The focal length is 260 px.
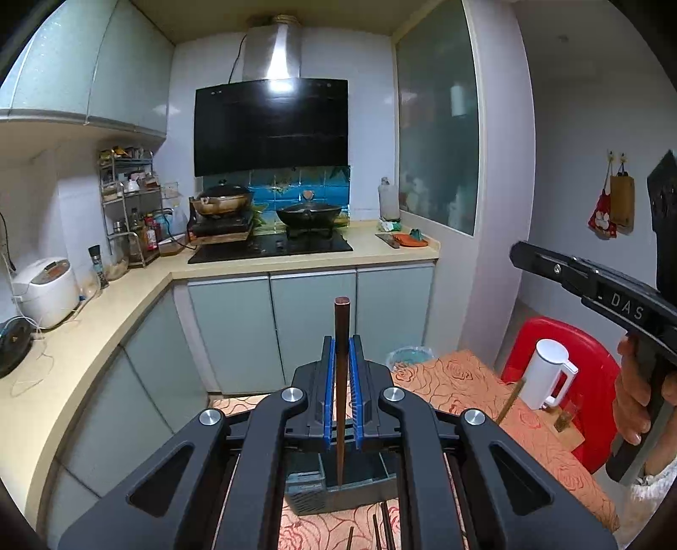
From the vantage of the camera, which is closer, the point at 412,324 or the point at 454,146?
the point at 454,146

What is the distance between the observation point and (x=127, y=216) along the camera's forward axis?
873mm

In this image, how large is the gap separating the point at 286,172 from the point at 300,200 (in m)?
0.19

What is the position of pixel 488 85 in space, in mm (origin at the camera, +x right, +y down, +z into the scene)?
(545, -706, 621)

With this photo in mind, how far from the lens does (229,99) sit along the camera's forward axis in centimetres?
105.5

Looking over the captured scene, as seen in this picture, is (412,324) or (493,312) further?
(412,324)

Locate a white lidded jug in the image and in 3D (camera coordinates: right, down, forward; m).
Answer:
(550,374), at (0.677, 0.298, 0.585)

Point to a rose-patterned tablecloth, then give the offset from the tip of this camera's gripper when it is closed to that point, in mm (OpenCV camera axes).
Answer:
(456, 377), offset (288, 200, 424)

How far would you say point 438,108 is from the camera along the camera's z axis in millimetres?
947

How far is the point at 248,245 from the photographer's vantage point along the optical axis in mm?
1212

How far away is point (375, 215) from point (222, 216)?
92.9 cm

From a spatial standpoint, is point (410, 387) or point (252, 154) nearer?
point (410, 387)

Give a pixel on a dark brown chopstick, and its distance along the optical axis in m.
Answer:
(341,339), 0.117 m

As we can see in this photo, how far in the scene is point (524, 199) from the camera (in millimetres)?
821

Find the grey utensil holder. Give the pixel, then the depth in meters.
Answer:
(304, 500), 0.240 meters

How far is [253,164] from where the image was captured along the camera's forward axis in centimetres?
124.1

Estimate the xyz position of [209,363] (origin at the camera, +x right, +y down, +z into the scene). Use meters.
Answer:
(-0.648, 0.417, 1.153)

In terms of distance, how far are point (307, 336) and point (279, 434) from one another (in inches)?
45.46

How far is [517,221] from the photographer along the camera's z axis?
2.797 ft

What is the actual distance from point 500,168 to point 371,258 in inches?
25.57

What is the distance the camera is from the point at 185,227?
1313mm
